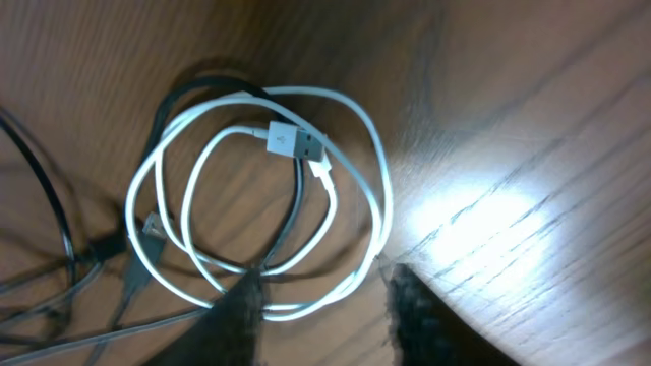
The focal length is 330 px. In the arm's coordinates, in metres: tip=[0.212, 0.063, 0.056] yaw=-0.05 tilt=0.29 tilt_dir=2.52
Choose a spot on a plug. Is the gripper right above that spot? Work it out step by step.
Plug: pixel (292, 142)
Going straight down, the gripper lands at: (357, 215)
Offset right in the picture ≈ -0.027 m
Offset up in the picture ≈ 0.037 m
Picture right, in the arm's axes = (cos(yaw), sin(yaw)) = (cos(-0.05), sin(-0.05)) = (0.999, -0.050)
Picture up, in the arm's axes = (-sin(yaw), cos(yaw)) = (0.050, 0.999)
Move = offset right × picture right + offset up × picture up = -0.027 × (0.999, -0.050) + 0.037 × (0.050, 0.999) = (-0.025, 0.038) m
Goal = tip + move = (0.212, 0.063) + (-0.025, 0.038) = (0.187, 0.101) m
Length of the move = √((-0.025)² + 0.038²) = 0.045 m
Lined up (within 0.02 m)? 0.045 ≥ 0.02, so no
